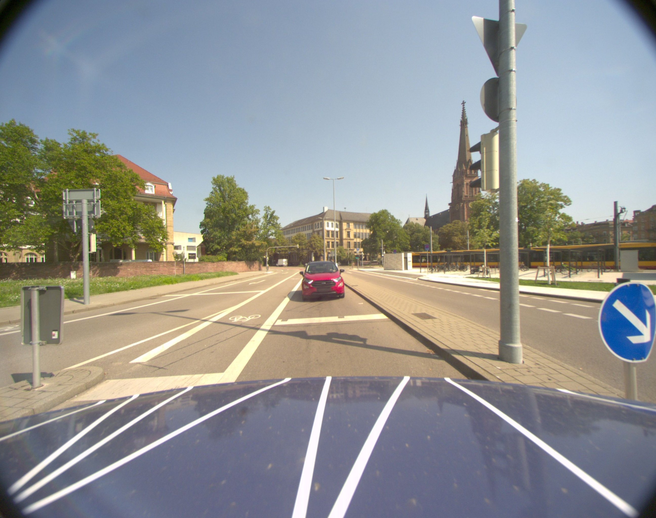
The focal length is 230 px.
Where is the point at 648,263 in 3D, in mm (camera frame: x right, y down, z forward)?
(35161, 174, 25356)

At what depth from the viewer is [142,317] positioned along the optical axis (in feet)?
27.1

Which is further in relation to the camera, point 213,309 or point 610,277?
point 610,277

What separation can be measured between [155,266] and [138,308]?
30.2 m

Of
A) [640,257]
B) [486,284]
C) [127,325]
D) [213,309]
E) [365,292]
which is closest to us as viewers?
[127,325]

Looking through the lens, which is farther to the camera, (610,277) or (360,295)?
(610,277)

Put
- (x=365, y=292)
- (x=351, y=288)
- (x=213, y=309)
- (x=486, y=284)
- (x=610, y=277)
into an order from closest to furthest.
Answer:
(x=213, y=309)
(x=365, y=292)
(x=351, y=288)
(x=486, y=284)
(x=610, y=277)

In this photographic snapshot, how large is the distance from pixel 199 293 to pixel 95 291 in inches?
211

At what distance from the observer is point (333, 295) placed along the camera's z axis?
911 cm

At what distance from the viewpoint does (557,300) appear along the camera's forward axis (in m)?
8.89

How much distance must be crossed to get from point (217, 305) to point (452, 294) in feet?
34.6

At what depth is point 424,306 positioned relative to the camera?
7835mm

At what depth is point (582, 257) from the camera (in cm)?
2448

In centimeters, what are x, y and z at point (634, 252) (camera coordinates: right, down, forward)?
(2867, -85, 2163)

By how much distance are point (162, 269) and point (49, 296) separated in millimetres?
26044

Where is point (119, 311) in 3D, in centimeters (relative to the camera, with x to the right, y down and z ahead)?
(-880, 209, 968)

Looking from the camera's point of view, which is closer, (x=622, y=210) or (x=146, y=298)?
(x=146, y=298)

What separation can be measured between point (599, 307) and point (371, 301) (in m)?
7.34

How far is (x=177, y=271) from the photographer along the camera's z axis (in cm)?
3670

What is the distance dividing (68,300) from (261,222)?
42708 millimetres

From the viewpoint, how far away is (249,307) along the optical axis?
30.4 ft

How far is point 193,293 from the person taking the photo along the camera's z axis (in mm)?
15024

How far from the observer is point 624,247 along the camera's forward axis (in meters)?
26.7
